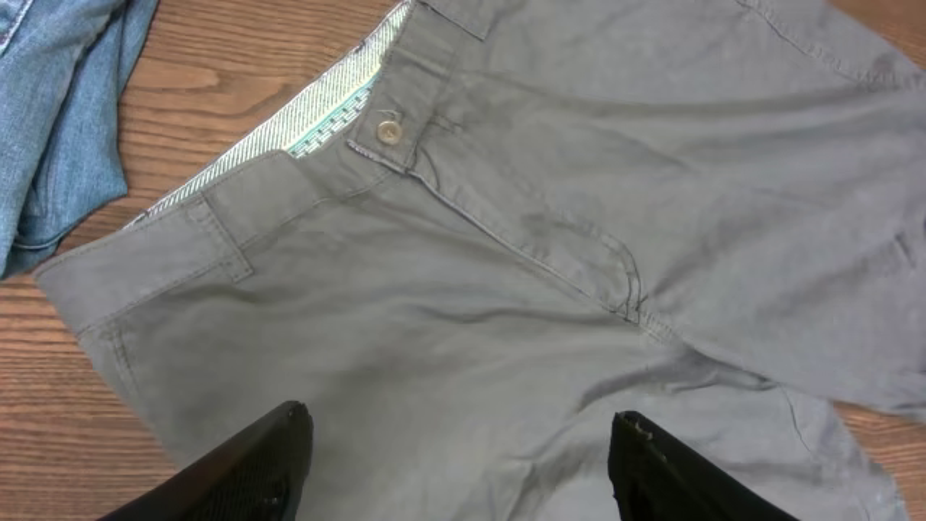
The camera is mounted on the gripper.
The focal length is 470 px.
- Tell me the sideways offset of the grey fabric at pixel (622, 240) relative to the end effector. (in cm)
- Estimate: 10.7 centimeters to the right.
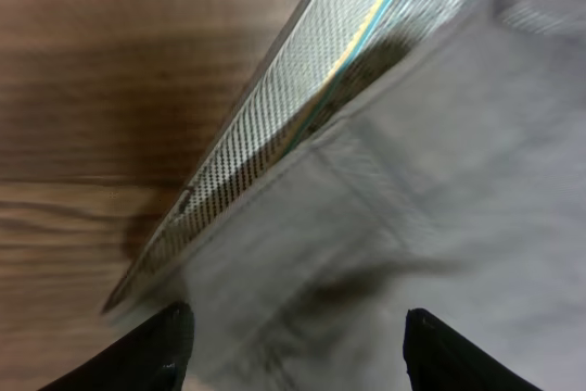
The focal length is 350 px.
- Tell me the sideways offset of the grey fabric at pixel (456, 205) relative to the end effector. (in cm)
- Estimate: 6.3 centimeters to the right.
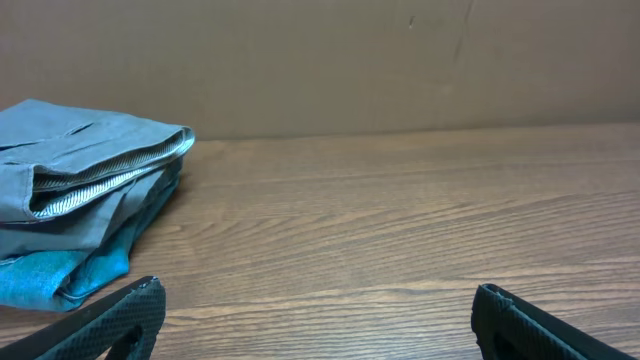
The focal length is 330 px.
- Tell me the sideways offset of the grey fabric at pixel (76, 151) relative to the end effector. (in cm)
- Estimate: 22.4 centimeters to the left.
